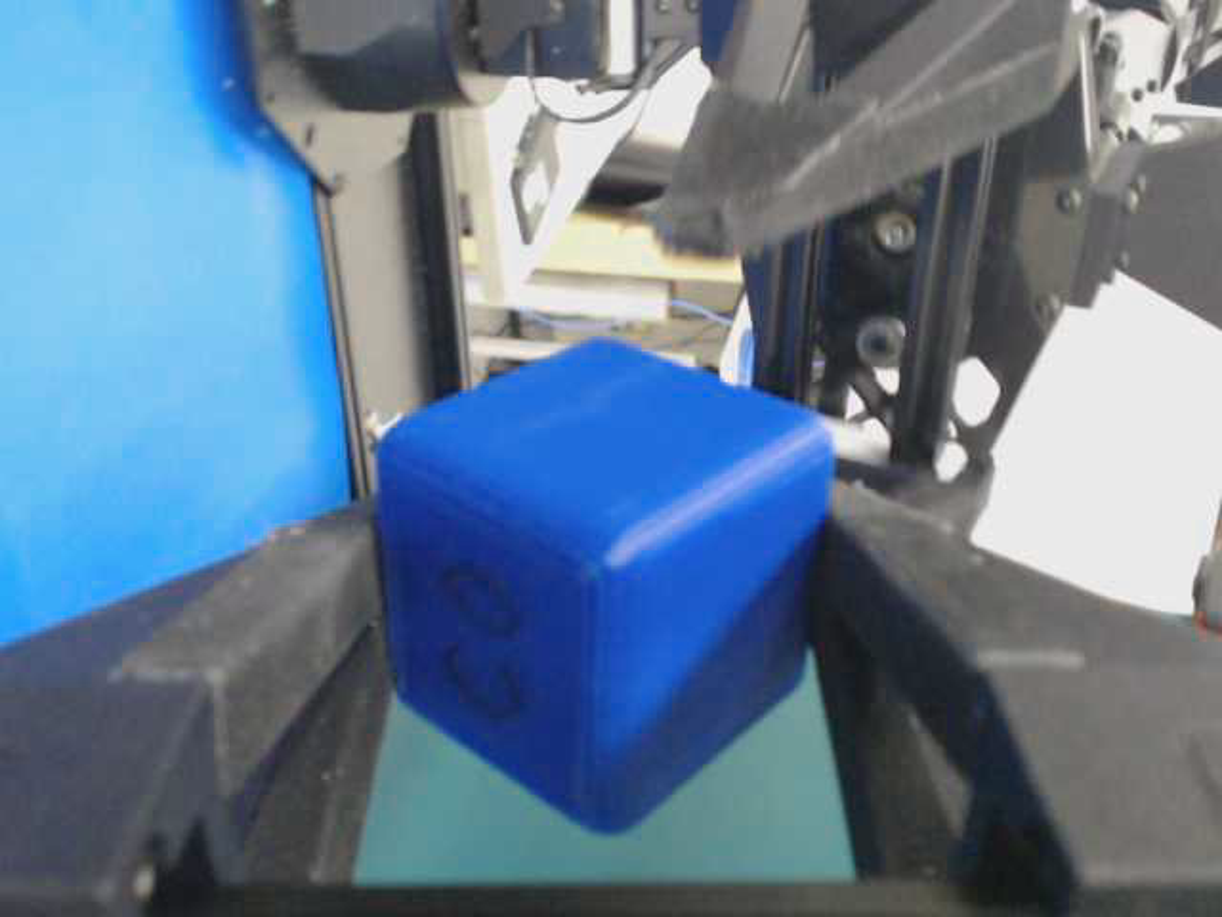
Operator: Give your best guess for how wide the block at (600,520) is.
Robot: 2.0 in
Operator: Please tell me the depth of the block at (600,520) as seen from the camera.
Robot: 4.8 in
